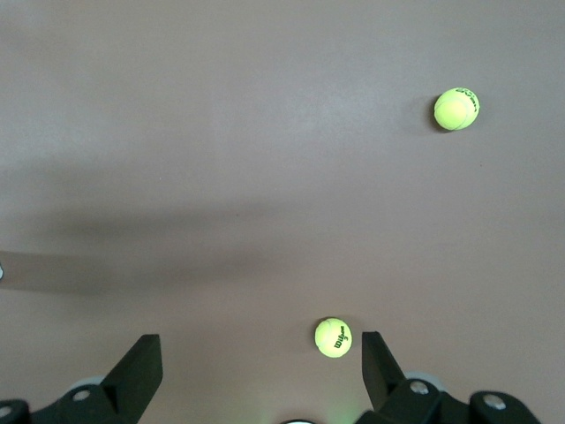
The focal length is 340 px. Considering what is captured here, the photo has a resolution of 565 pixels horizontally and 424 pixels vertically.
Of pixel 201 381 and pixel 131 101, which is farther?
pixel 201 381

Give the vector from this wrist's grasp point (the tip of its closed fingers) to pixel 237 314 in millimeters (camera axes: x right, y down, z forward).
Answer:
(-82, 138, 503)

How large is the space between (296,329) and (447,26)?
607 mm

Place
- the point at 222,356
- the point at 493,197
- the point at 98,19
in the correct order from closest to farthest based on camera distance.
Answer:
the point at 98,19
the point at 493,197
the point at 222,356

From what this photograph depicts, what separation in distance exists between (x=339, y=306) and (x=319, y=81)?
417 millimetres

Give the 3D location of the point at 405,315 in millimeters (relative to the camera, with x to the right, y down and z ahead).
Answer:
(236, 200, 664)

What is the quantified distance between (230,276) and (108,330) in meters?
0.27

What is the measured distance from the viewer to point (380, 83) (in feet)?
1.92

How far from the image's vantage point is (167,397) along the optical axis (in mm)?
702

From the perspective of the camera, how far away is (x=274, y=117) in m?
0.60

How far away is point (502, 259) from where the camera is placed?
0.64 meters

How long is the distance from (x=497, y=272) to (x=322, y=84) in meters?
0.48

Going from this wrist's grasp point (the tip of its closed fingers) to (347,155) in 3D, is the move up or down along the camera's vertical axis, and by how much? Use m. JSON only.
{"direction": "up", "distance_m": 0.164}

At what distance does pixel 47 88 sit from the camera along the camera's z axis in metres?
0.59

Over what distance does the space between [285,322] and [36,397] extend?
54.3 centimetres

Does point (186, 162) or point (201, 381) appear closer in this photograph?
point (186, 162)

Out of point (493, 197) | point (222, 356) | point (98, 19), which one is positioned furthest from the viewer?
point (222, 356)

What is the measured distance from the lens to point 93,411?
9.7 cm

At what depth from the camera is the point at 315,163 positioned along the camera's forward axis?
0.61m

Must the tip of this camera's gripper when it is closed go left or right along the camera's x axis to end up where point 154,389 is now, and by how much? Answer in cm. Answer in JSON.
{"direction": "left", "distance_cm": 4.6}

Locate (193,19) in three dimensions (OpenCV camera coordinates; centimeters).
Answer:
(-15.2, -32.4, 56.8)

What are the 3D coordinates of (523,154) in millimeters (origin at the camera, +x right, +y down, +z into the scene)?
(426, -106, 604)

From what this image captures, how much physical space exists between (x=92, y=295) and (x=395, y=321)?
23.43 inches

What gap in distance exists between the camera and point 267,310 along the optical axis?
0.66m

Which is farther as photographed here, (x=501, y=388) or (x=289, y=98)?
(x=501, y=388)

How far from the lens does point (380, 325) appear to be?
0.67 meters

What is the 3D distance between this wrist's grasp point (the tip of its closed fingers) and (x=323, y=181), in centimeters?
47.5
